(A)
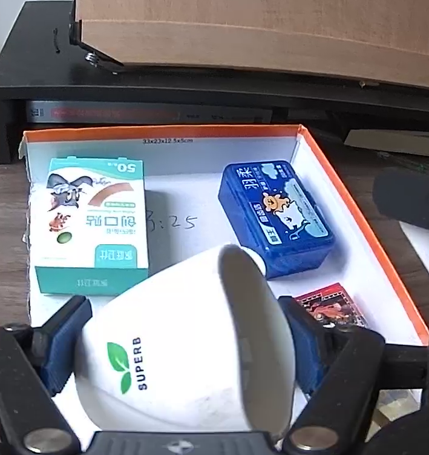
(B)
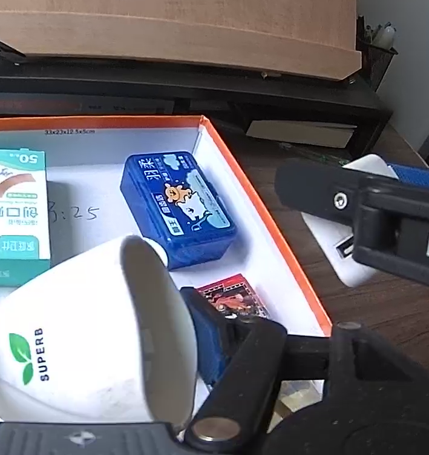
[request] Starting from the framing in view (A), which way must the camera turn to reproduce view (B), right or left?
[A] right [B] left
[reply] [A]
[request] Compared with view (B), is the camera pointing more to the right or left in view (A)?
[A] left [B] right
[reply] [A]
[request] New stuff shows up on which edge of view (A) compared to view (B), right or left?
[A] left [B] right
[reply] [A]
